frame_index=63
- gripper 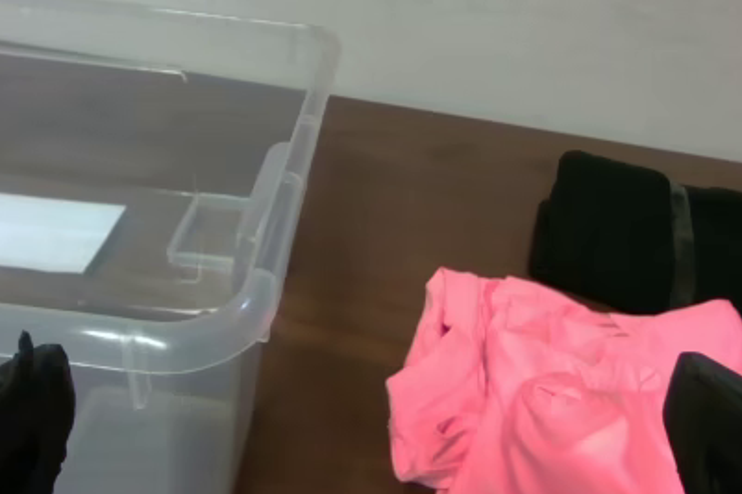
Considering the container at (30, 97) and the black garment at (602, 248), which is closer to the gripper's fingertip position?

The black garment.

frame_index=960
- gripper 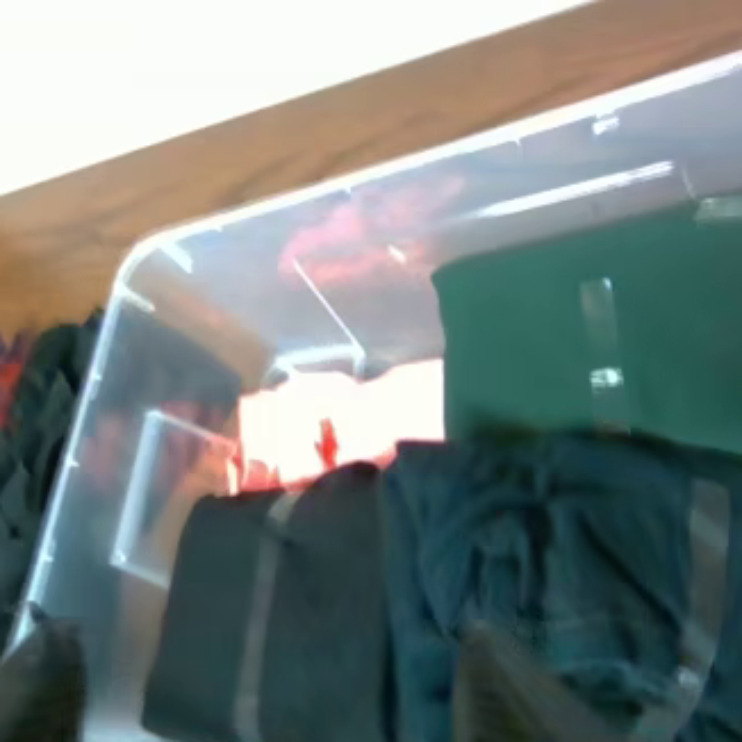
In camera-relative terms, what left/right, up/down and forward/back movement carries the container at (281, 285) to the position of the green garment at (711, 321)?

15.5 centimetres to the right / 3.7 centimetres down / 15.0 centimetres back.

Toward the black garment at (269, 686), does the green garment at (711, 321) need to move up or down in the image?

Down.

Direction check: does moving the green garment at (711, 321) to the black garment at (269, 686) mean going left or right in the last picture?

Left.

